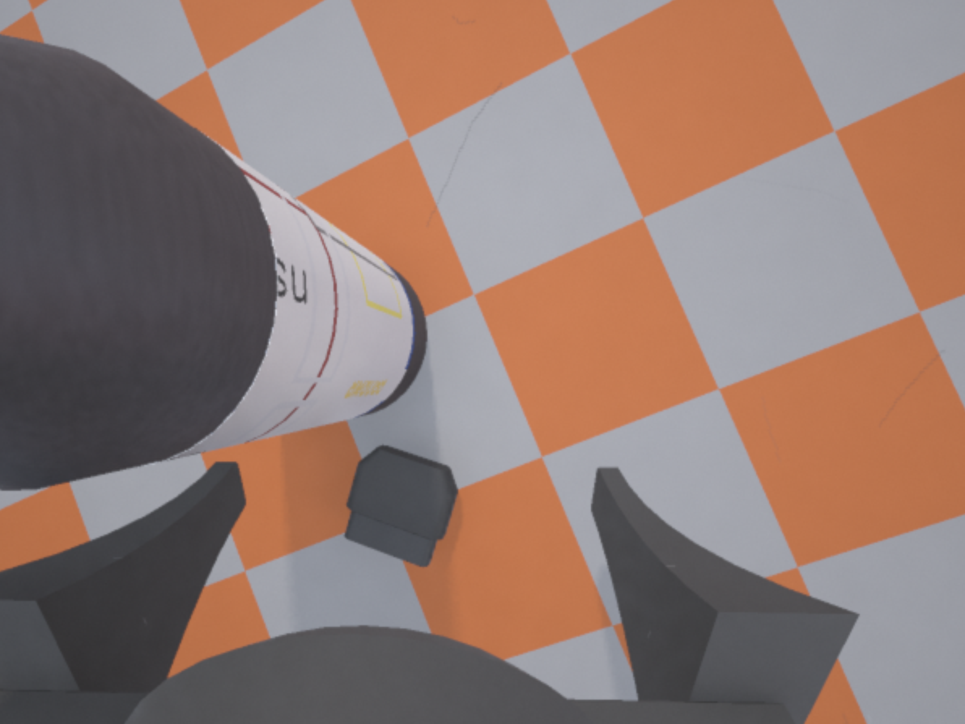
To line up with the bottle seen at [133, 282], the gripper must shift left.
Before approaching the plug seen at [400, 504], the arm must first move 0.007 metres to the left and 0.020 metres down.
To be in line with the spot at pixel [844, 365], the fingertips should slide 0.112 metres to the right.
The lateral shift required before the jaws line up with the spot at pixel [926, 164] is 0.130 metres to the right.
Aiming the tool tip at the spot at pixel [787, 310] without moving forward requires 0.098 metres to the right and 0.033 metres up.
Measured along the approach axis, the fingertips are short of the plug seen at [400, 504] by 0.018 metres.
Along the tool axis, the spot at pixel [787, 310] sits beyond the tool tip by 0.035 metres.
